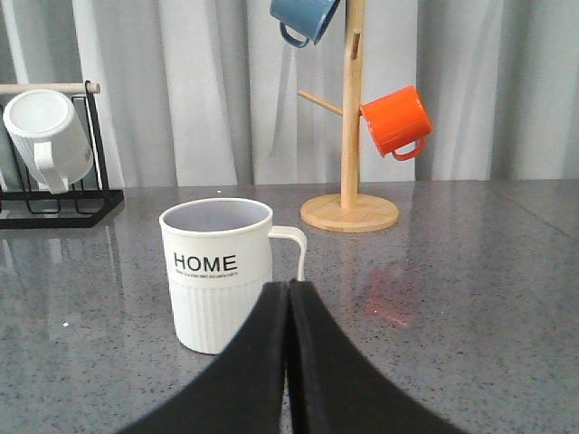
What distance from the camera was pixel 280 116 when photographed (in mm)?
731

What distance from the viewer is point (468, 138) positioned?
743 millimetres

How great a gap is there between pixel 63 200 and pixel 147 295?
34.9cm

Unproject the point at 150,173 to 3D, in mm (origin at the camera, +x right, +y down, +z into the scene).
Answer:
(-239, -59, 785)

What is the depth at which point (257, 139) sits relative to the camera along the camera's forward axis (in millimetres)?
757

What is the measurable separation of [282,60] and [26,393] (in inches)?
22.14

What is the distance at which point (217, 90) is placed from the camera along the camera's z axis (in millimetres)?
728

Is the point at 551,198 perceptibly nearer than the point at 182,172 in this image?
Yes

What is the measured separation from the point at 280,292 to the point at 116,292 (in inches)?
14.10

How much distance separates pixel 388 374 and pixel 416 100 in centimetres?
34.5

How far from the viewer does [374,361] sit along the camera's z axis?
1.040ft

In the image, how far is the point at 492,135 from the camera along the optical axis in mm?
754

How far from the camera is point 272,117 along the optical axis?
0.736 metres

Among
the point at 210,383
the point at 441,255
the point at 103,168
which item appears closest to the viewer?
the point at 210,383

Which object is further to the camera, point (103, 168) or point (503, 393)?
point (103, 168)

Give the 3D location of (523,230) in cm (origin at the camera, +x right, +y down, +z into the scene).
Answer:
(29.1, 2.9, 55.2)

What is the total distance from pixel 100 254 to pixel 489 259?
0.423 m

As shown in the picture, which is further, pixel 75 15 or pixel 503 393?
pixel 75 15

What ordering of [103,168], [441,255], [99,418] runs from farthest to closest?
[103,168] → [441,255] → [99,418]

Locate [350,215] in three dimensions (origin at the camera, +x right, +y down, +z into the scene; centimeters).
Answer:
(8.3, 1.2, 57.9)

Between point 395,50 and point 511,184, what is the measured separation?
11.43 inches

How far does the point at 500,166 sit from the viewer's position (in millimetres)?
790

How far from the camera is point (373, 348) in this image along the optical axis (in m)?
0.332
